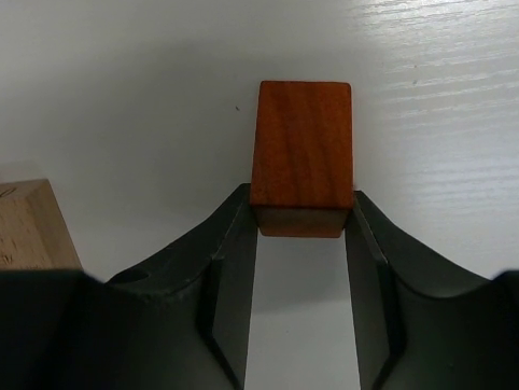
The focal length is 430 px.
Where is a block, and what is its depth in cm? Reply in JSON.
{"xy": [303, 198], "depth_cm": 12.2}
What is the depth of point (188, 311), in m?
0.061
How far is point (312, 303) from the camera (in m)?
0.167
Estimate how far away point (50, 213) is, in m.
0.149
